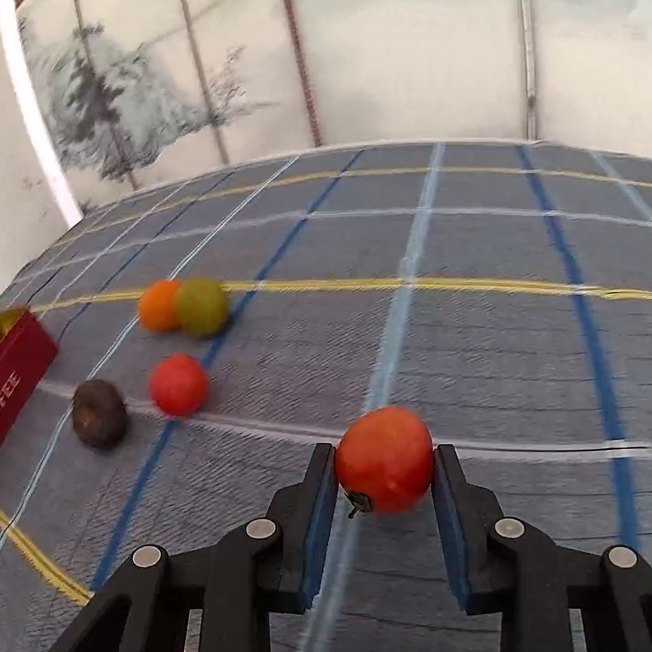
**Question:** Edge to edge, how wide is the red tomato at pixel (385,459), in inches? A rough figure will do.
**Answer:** roughly 1 inch

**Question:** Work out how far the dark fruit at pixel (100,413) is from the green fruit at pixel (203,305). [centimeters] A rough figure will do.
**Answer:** Estimated: 9 centimeters.

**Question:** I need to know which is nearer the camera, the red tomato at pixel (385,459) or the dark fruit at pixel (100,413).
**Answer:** That's the red tomato.

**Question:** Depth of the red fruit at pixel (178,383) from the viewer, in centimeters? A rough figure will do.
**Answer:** Depth: 17 centimeters.

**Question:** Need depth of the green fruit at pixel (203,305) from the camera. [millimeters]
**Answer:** The green fruit at pixel (203,305) sits about 204 millimeters away.

